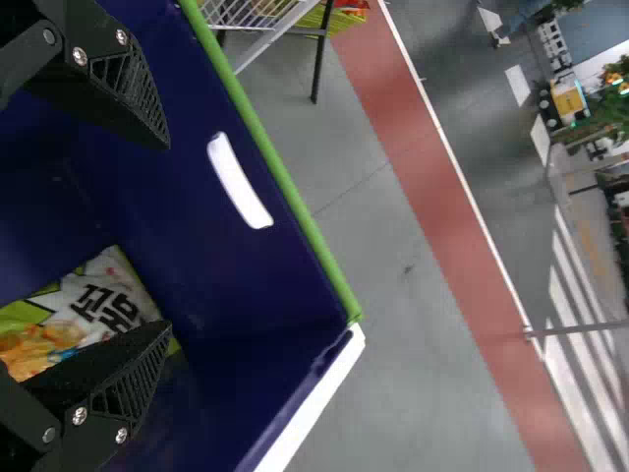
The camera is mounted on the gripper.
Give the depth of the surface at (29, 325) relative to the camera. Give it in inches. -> Its depth is about 16.7 inches.
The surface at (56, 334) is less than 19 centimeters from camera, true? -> No
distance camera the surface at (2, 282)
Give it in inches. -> It's 17.3 inches away.
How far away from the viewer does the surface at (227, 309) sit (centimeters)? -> It's roughly 47.9 centimeters from the lens.
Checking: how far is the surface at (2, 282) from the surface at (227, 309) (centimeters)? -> Roughly 25.5 centimeters in a straight line.
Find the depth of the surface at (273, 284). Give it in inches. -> Around 16.7 inches.
